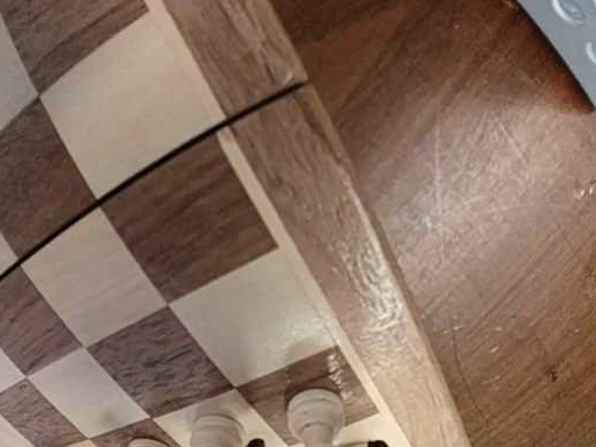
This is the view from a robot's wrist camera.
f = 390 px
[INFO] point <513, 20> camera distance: 9.1 centimeters.
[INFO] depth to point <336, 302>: 9.0 centimeters.
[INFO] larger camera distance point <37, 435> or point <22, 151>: Point <37, 435>.
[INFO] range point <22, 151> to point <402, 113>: 9.6 centimeters.
